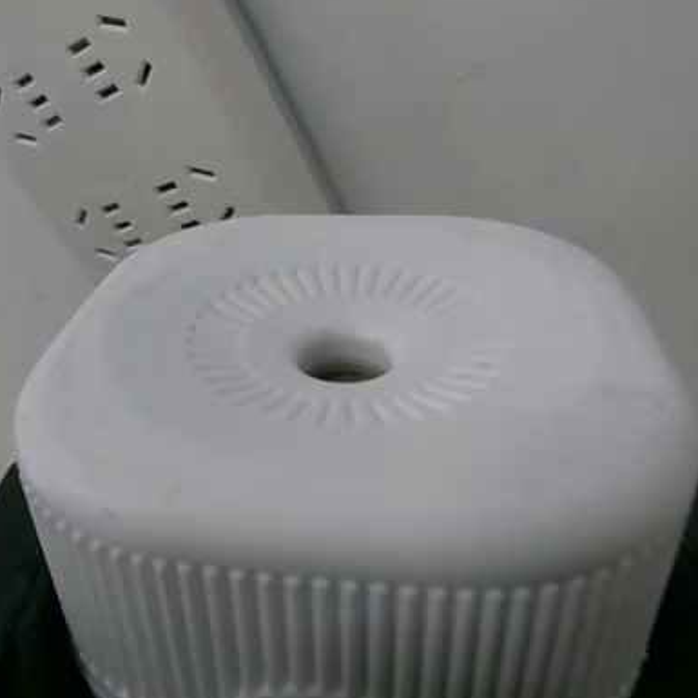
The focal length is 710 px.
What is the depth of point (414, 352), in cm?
6.5
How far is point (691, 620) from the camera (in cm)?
6.4
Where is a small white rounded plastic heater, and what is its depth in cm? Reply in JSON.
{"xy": [359, 470], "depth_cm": 5.4}
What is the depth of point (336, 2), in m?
0.180
